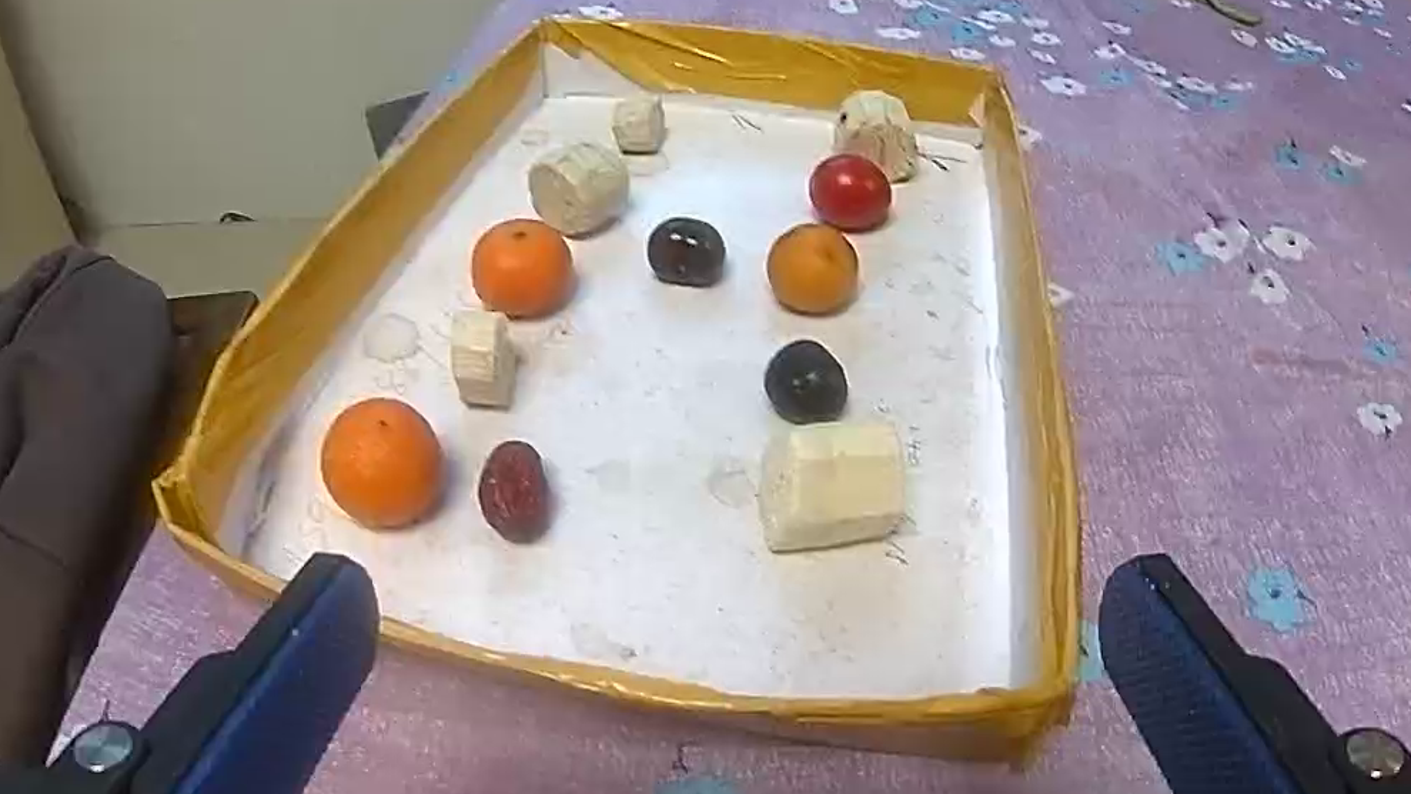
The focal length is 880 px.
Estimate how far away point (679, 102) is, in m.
0.43
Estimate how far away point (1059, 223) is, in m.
0.36
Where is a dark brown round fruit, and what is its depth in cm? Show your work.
Location: (515, 491)
Edges: (497, 445), (529, 541)
Span in the image = √((529 - 497)² + (541 - 445)²) = 101 px
Real span ≈ 2.8 cm
Depth = focal length · real span / span in the image = 880 · 2.8 / 101 = 24.4 cm
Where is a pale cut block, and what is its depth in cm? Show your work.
Location: (832, 484)
Edges: (826, 425), (838, 544)
Span in the image = √((838 - 826)² + (544 - 425)²) = 120 px
Real span ≈ 3.2 cm
Depth = focal length · real span / span in the image = 880 · 3.2 / 120 = 23.5 cm
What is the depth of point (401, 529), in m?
0.23
